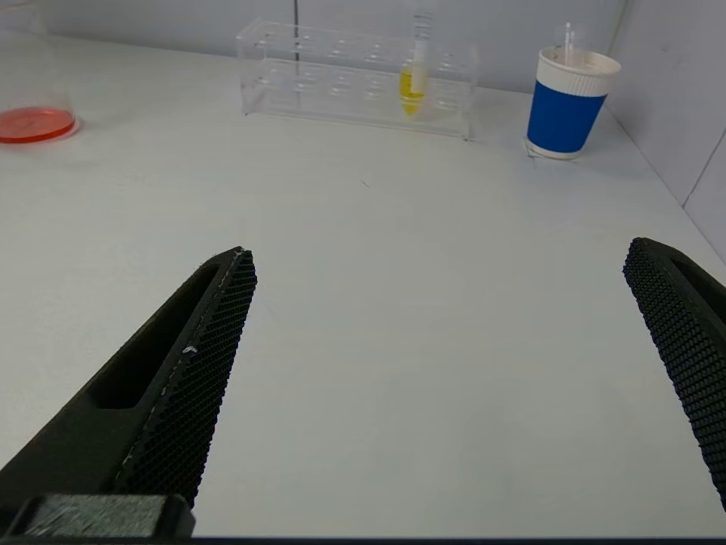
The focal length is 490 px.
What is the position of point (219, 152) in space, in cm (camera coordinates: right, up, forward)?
(-12.7, 10.7, 45.1)

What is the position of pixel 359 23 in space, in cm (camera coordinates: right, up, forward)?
(-0.3, 31.7, 63.0)

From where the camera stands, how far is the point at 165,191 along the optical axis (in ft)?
1.294

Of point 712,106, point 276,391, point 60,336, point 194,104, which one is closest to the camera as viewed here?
point 276,391

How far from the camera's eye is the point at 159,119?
0.495m

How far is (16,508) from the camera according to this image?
0.065 meters

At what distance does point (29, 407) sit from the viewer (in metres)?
0.242

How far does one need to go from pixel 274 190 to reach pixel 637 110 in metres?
0.426

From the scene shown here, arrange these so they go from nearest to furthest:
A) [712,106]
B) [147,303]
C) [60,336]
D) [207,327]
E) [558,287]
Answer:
[207,327], [60,336], [147,303], [558,287], [712,106]

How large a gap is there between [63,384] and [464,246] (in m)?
0.259

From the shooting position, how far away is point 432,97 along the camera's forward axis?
1.874 ft

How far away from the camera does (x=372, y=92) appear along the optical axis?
0.581 meters

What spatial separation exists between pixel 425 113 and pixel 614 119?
0.249 metres

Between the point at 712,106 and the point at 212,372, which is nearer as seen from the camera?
the point at 212,372

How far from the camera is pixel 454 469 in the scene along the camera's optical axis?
22.4cm

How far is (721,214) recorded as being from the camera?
1.239 ft

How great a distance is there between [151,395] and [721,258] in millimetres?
433

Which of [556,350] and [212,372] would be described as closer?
[212,372]

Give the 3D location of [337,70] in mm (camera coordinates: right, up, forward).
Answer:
(-31, 255, 630)

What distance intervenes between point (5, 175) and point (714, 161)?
22.48 inches

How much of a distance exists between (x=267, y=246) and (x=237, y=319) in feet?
0.781

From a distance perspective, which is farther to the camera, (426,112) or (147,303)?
(426,112)

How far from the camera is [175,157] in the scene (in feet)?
1.437
